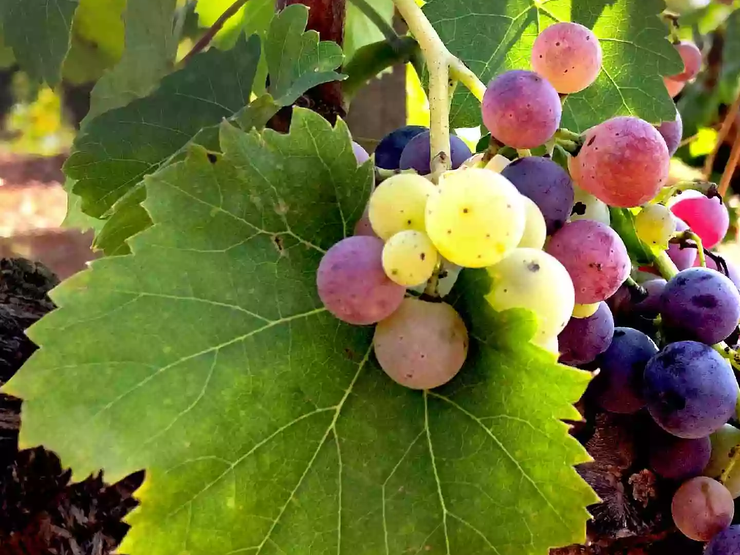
Q: Depth check: is point (147, 143) in front of the large green leaf located at (296, 420) from the camera's point of view? Answer yes or no.
A: no
Q: What's the camera's distance to the purple grape located at (689, 389)? [centimetres]
A: Roughly 20.9 cm from the viewpoint.
Q: Quick check: how far is the large green leaf located at (296, 420) from the pink grape located at (621, 162)? [centimetres]
A: About 6.8 cm.
Q: Guess how far the vine stem located at (419, 29) is from the lens. [centimetres]
A: It's 21.4 cm away.
Q: How far away does the pink grape located at (621, 162) sit from the point where this was shot? [centimetres]
A: About 19.9 cm from the camera.
Q: How far does point (232, 476) lie from the point of view of this shot? [centimetres]
A: It's 18.4 cm away.
Q: Estimate how far from the lens point (255, 386) is. [centimetres]
A: I'd say 18.6 cm.
Q: Report the depth value at point (216, 192). [centimetres]
A: Estimated at 18.9 cm.
